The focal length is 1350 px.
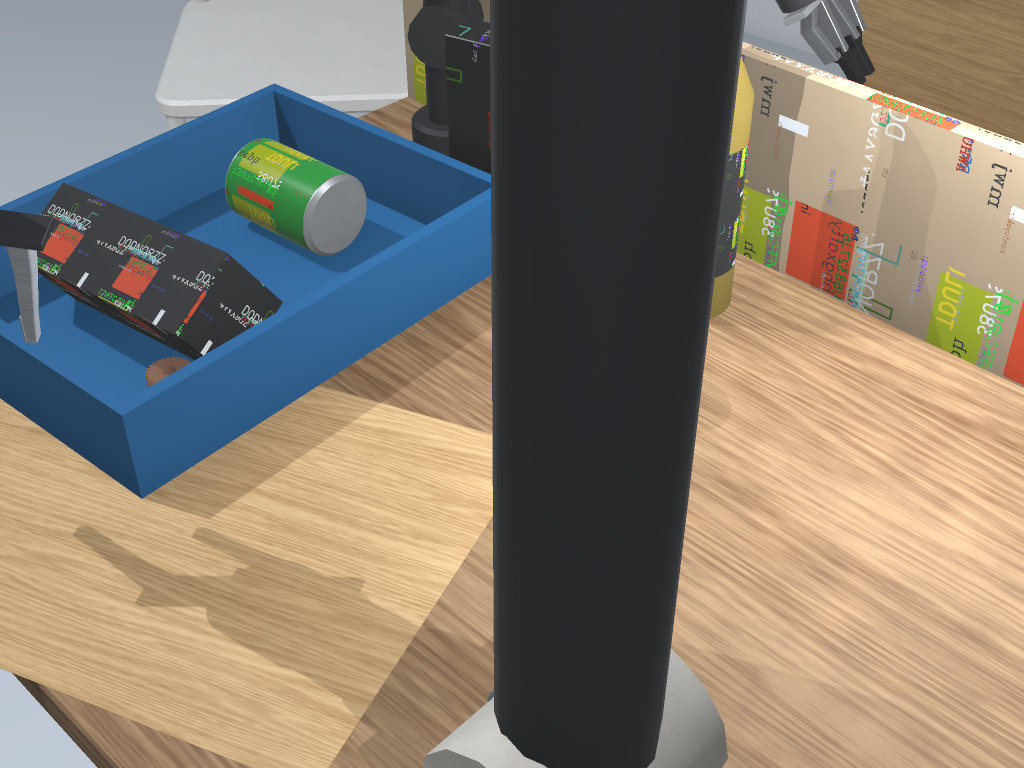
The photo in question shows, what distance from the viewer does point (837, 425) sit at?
3.269ft

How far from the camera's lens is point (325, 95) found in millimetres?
2058

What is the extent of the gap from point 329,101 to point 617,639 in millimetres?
1699

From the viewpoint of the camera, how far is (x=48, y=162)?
284.6 cm

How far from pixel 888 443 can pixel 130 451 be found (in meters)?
0.536

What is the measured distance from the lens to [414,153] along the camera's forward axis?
1179 millimetres

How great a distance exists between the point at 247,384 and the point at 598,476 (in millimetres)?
595

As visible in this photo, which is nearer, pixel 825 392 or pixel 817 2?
pixel 825 392

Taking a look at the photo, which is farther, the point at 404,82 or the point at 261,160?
the point at 404,82

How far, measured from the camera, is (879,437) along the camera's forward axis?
3.233 ft

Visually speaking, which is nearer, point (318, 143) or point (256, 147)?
point (256, 147)

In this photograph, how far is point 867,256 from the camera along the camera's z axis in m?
1.096

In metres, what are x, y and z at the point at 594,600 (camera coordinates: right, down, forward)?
(0.028, 0.073, 0.457)

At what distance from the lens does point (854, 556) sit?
2.920ft

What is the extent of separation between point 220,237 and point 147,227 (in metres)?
0.189

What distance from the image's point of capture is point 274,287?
1139mm

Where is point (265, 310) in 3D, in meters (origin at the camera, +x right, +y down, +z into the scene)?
(-0.186, -0.055, 1.014)
